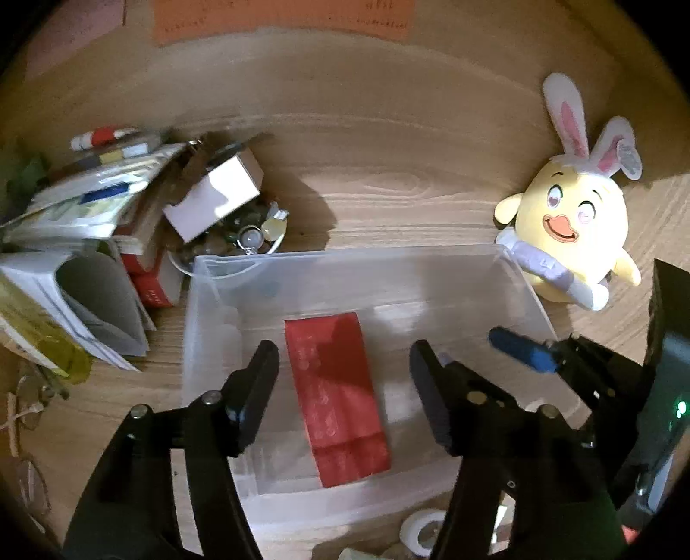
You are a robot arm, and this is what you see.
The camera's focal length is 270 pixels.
Q1. Looking at this photo, what's the depth of the white box at pixel 216,194, in centimeters? Round it.
A1. 16

Q2. Looking at this photo, what's the depth of the red foil pouch at pixel 337,396, in centimeters? Round it.
A2. 17

Q3. Looking at this photo, what's the depth of the surface at 374,175, in centimeters? Round it.
A3. 26

Q4. Looking at this photo, what's the depth of the surface at 248,209, in centimeters? Round it.
A4. 21

Q5. Looking at this photo, what's the depth of the surface at 458,384, in centimeters? Round it.
A5. 8

Q6. Looking at this photo, what's the depth of the surface at 275,223, in centimeters? Round it.
A6. 21

Q7. How far is the white box at pixel 216,194 away from the red foil pouch at pixel 337,396, in centimeters? Round it.
A7. 16

Q8. camera to the surface at 559,224 distance pls
Answer in centimeters. Round it.
A8. 21

